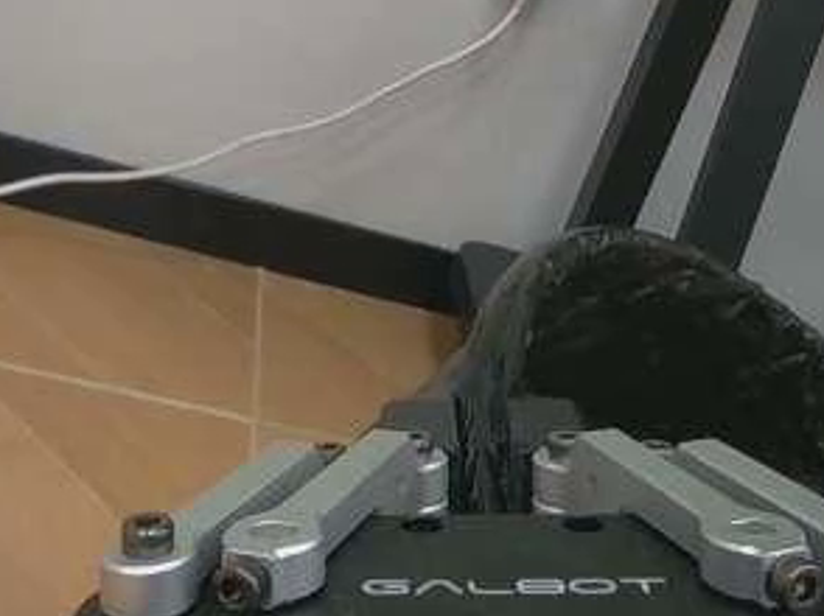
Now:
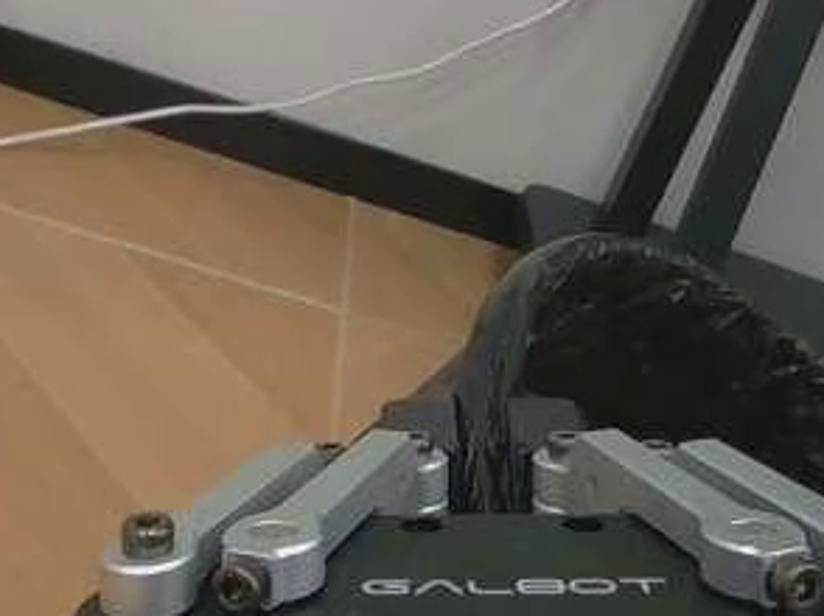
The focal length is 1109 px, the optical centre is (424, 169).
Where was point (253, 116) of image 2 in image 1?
[139, 182]
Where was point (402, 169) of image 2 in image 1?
[316, 232]
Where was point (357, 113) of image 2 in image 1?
[260, 170]
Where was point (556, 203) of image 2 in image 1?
[498, 264]
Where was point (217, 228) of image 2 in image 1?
[96, 324]
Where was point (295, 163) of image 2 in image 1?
[190, 233]
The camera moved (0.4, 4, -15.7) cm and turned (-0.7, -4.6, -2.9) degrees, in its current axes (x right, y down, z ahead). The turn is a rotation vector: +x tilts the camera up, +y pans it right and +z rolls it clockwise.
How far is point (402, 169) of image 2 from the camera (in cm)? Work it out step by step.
Match in image 1: (316, 232)
Lens distortion: small
Without the rotation = (316, 232) rotated by (0.7, 4.6, 2.9) degrees = (403, 215)
Shift in y = 215 - 169 = 46 px
Pixels from centre = 215 - 169 = 46 px
Depth = (focal length * move down - pixels from centre * move ahead) / shift = (1109 * 4 - 46 * (-15.7)) / 46 = (4436 - (-722.2)) / 46 = 5158.2 / 46 = 112.1 cm
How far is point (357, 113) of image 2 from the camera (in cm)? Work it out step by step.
Match in image 1: (260, 170)
Lens distortion: small
Without the rotation = (260, 170) rotated by (0.7, 4.6, 2.9) degrees = (351, 151)
Shift in y = 151 - 113 = 38 px
Pixels from centre = 151 - 169 = -18 px
Depth = (focal length * move down - pixels from centre * move ahead) / shift = (1109 * 4 - (-18) * (-15.7)) / 38 = (4436 - 282.6) / 38 = 4153.4 / 38 = 109.3 cm
